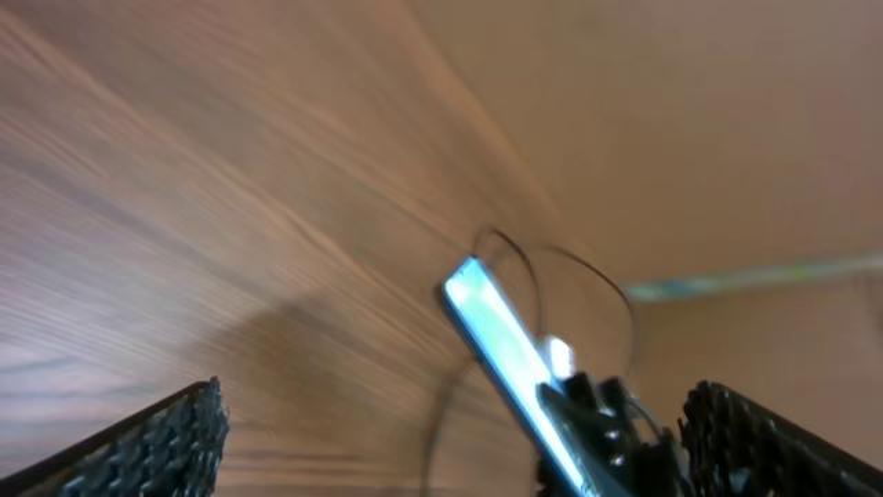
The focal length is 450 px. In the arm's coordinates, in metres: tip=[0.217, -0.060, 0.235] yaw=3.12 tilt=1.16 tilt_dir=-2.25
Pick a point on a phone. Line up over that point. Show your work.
Phone: pixel (479, 309)
Where the gripper would land: (48, 405)
Offset right in the image ≈ 0.136 m
Offset up in the image ≈ 0.055 m
Image right, in the arm's axes = (cos(yaw), sin(yaw)) = (cos(3.12), sin(3.12)) = (-1.000, 0.022)
Image up, in the arm's axes = (-sin(yaw), cos(yaw)) = (-0.022, -1.000)
Move = offset right × image right + offset up × image up = 0.136 × (-1.000, 0.022) + 0.055 × (-0.022, -1.000) = (-0.137, -0.052) m
Target = tip + move = (0.217, -0.060) + (-0.137, -0.052) = (0.080, -0.112) m
Distance to move = √((-0.137)² + (-0.052)²) = 0.147 m
Lined up before the move (within 0.02 m)? 0.147 ≥ 0.02, so no
